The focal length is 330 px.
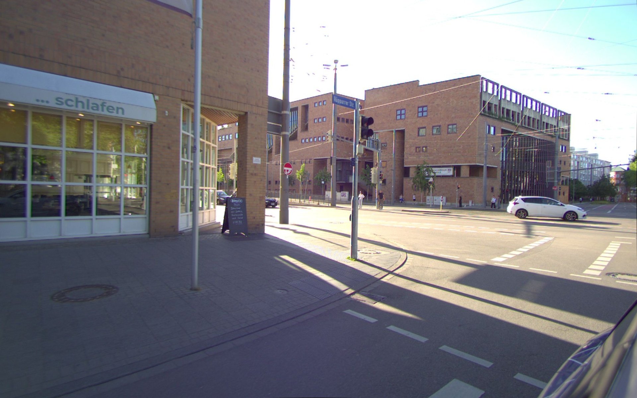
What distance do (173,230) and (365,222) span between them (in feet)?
35.0

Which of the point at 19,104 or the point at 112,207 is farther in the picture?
the point at 112,207

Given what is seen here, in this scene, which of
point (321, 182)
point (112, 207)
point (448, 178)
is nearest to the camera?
point (112, 207)

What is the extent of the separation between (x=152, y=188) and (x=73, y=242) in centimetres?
213

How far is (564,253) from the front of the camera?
340 inches

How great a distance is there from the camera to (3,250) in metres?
6.55

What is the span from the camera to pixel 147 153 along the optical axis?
352 inches

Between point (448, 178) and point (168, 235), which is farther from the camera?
point (448, 178)

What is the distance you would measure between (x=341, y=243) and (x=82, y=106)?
719 cm

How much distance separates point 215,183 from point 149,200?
12.7 ft

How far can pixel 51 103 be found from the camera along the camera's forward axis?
7.14m

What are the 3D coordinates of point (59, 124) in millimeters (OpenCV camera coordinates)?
(-6021, -1608, 7787)

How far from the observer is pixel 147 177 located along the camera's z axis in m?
8.83

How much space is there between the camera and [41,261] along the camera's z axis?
5.81 meters

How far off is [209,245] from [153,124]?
11.7 feet

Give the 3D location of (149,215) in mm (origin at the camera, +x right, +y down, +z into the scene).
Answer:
(-4520, 526, 9011)

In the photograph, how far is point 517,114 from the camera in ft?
201

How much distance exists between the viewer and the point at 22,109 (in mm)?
7355

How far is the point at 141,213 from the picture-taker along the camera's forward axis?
350 inches

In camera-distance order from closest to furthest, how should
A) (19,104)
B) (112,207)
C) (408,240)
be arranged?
1. (19,104)
2. (112,207)
3. (408,240)

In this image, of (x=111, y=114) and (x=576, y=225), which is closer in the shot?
(x=111, y=114)

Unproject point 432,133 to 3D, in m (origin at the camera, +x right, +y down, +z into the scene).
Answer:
(20.33, -10.13, 56.42)

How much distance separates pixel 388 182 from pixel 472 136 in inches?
635
